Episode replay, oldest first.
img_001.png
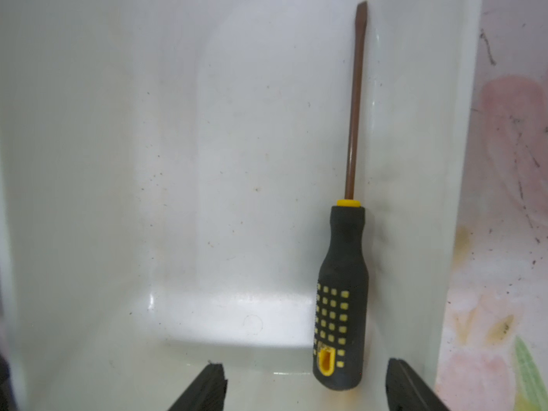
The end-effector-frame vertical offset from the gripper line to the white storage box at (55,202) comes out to 5cm up.
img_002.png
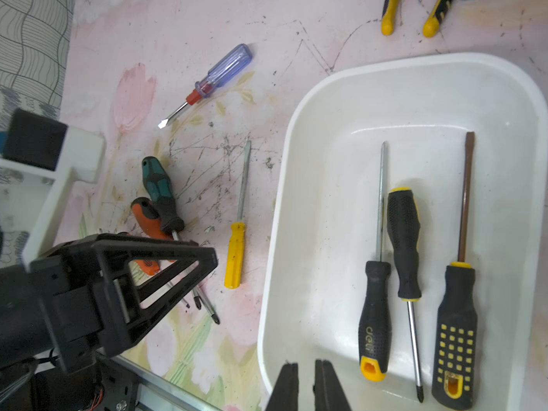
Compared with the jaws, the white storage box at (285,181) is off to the left.
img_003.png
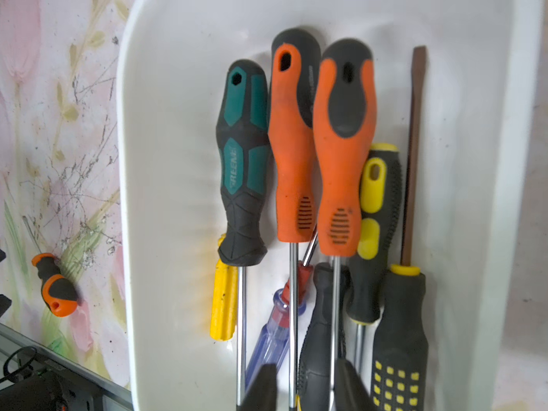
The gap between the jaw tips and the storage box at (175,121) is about 14cm.
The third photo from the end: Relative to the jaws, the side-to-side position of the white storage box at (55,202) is 10cm to the left.
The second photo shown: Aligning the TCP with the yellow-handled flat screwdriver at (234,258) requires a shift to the left.
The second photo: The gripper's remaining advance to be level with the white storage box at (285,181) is 14cm.
